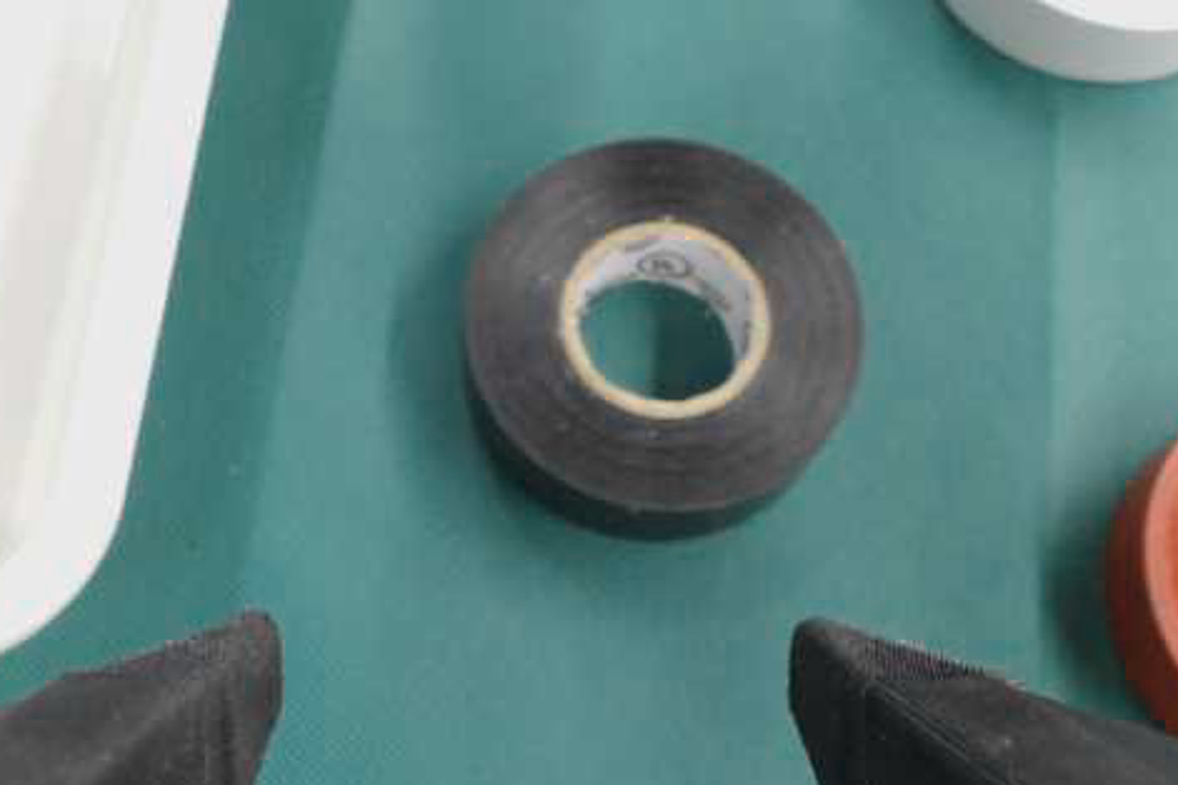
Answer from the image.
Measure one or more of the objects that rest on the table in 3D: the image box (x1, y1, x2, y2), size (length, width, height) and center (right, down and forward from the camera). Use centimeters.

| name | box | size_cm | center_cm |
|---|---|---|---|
| black tape roll | [465, 140, 863, 535] | [7.0, 6.7, 1.8] | [1.2, -0.8, 28.8] |

